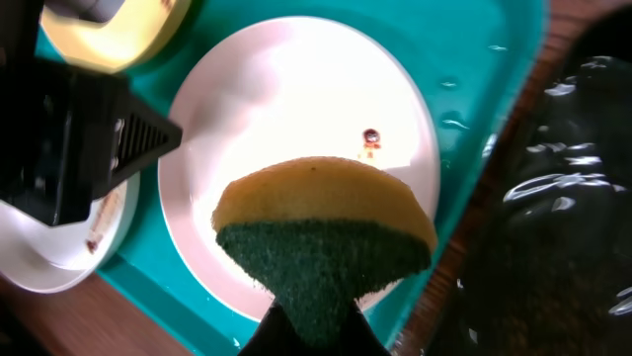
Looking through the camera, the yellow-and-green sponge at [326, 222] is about 7 cm away.
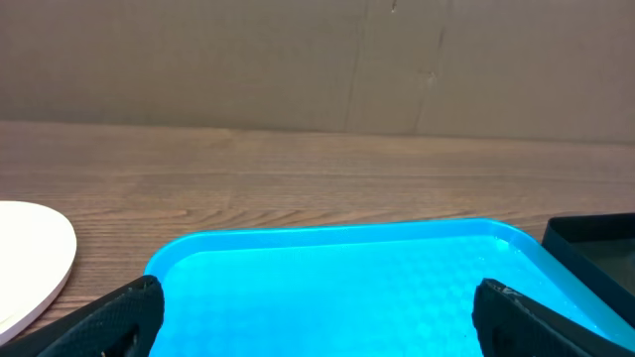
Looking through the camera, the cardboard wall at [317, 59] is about 55 cm away.
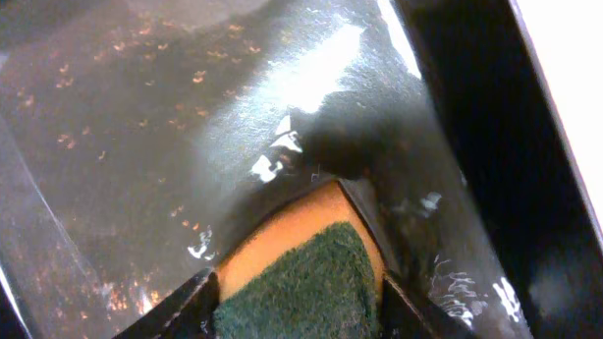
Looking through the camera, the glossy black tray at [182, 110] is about 11 cm away.
